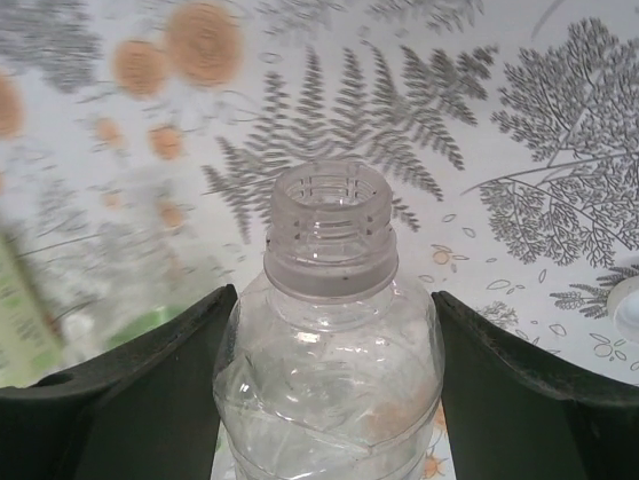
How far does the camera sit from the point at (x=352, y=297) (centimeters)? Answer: 12.5cm.
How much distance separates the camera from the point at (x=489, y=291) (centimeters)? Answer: 22.7cm.
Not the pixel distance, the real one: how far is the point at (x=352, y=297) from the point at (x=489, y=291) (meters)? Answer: 0.130m.
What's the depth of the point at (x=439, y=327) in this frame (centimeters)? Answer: 13.1cm.
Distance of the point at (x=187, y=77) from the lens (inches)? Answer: 9.2in.
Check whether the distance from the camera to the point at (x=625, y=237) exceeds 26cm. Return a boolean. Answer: False
